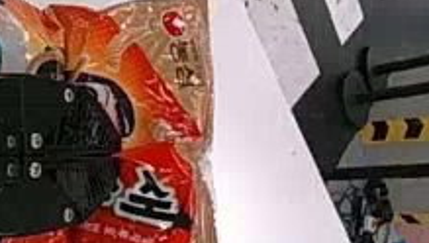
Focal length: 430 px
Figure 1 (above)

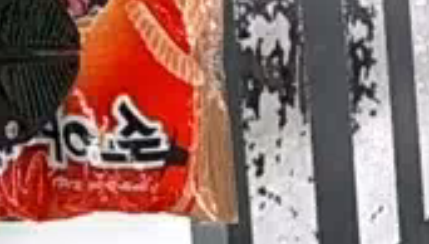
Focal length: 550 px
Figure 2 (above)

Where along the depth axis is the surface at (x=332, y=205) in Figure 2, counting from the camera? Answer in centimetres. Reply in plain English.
I'd say 225.6 cm.
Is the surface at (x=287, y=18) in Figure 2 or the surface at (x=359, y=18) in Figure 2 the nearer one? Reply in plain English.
The surface at (x=287, y=18) in Figure 2 is the nearer one.
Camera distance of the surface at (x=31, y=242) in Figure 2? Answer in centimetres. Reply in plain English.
The surface at (x=31, y=242) in Figure 2 sits about 46.1 cm away.
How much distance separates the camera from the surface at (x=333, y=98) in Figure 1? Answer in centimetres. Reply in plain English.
About 221.1 cm.
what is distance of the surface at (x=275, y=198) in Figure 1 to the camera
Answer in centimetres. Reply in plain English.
Its depth is about 48.6 cm.
